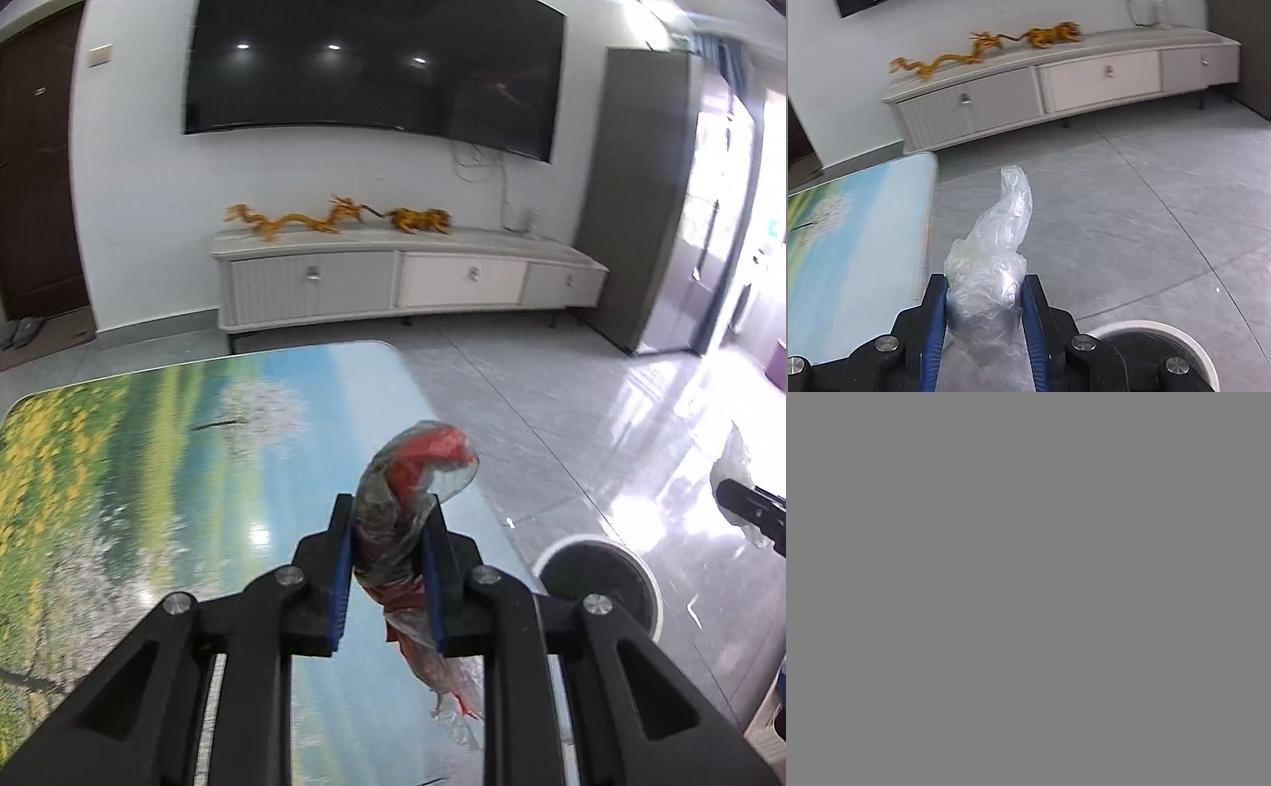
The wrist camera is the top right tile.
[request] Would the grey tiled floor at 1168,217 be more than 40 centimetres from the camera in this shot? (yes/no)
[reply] Yes.
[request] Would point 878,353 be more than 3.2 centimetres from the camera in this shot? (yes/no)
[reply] Yes.
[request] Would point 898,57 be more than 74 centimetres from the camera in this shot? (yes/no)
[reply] Yes.
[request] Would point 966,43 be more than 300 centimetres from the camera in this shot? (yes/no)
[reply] No.
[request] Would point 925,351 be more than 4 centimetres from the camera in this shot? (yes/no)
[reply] Yes.
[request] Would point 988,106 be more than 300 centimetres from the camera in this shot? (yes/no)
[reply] No.
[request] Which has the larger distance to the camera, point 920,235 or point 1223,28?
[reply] Point 1223,28.
